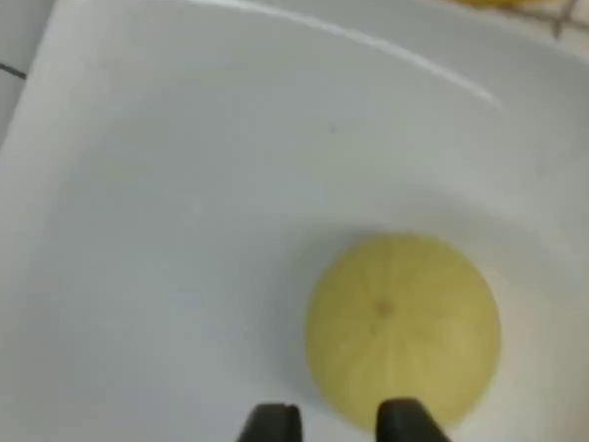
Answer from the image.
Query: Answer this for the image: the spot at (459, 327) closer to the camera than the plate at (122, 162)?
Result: yes
